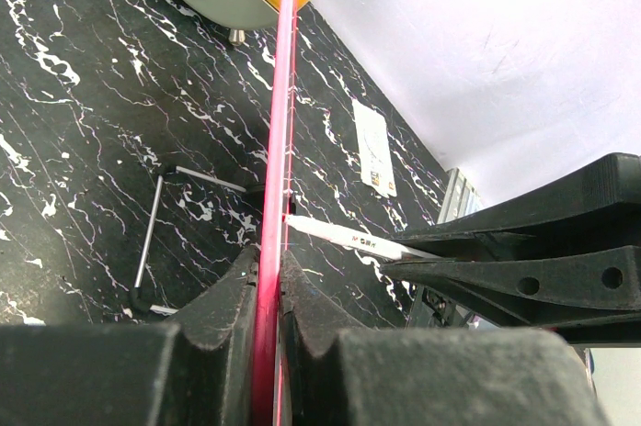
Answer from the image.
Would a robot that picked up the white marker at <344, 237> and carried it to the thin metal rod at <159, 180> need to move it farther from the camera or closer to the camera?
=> farther
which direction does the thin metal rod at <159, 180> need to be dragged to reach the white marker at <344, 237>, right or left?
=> right
